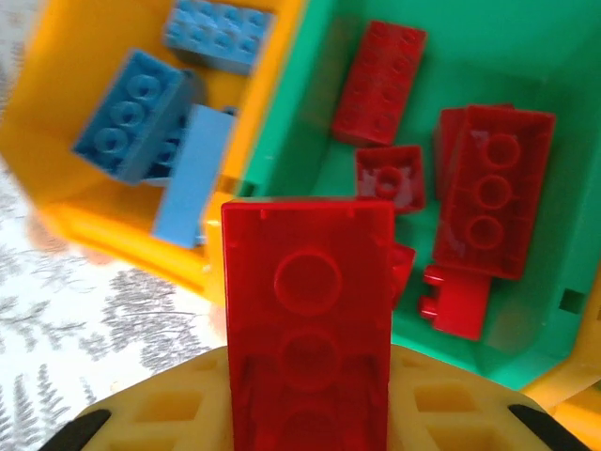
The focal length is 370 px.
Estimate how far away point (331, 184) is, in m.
0.206
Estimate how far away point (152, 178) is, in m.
0.203
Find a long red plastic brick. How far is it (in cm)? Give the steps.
Position in the image: (382, 72)
Edges: (349, 75), (409, 95)
Apparent span = √((409 − 349)² + (95 − 75)²) = 63 px
Actual span ≈ 3.2 cm
Distance from the camera = focal length × actual span / apparent span = 370 × 3.2 / 63 = 18.8 cm
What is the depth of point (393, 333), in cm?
16.1
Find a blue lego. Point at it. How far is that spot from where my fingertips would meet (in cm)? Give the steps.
Where the fingertips would meet: at (307, 365), depth ≈ 9.3 cm
Blue lego: at (151, 93), depth ≈ 18.7 cm
Ahead = object depth − fingertip depth = 18.7 − 9.3 = 9.4 cm
Right of the fingertips ≈ -7.9 cm
Down from the fingertips ≈ -10.3 cm
Straight-line distance = √(ahead² + right² + down²) = √(9.4² + (-7.9)² + (-10.3)²) = 16.0 cm
